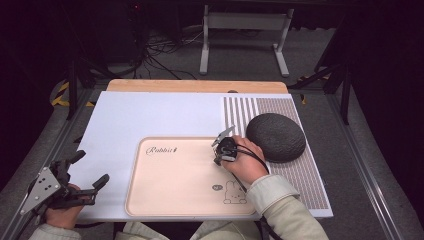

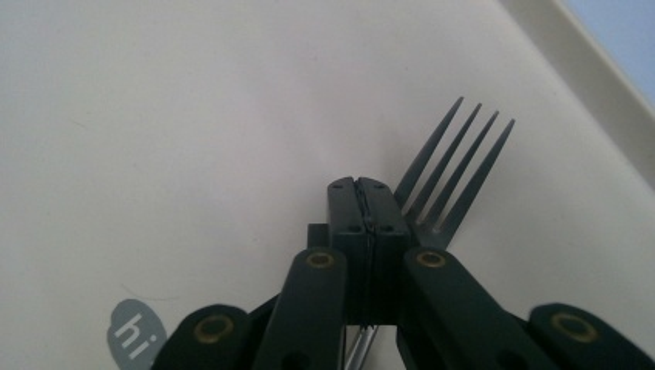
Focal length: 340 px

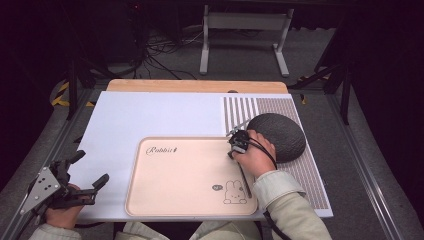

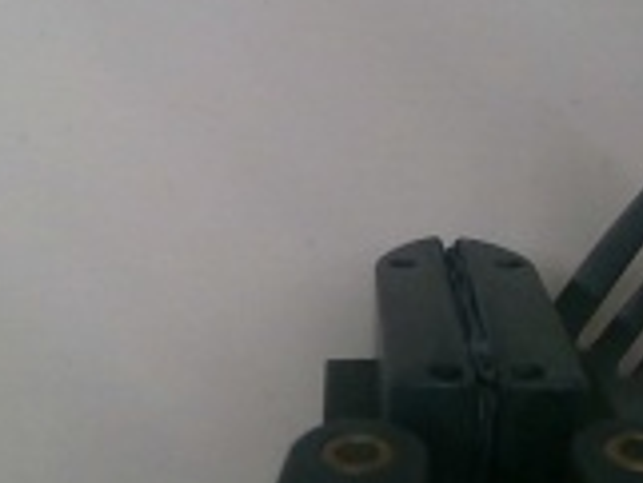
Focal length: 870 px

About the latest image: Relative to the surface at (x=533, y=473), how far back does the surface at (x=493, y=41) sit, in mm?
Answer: The surface at (x=493, y=41) is 48 mm farther back.
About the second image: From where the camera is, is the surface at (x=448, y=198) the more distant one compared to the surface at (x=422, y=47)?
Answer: No.
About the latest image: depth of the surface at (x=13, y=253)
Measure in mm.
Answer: Its depth is about 122 mm.
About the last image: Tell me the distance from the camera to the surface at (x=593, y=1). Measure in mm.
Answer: That's 118 mm.
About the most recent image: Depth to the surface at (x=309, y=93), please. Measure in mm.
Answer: About 121 mm from the camera.
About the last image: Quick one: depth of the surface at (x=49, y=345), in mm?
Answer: The depth is 119 mm.
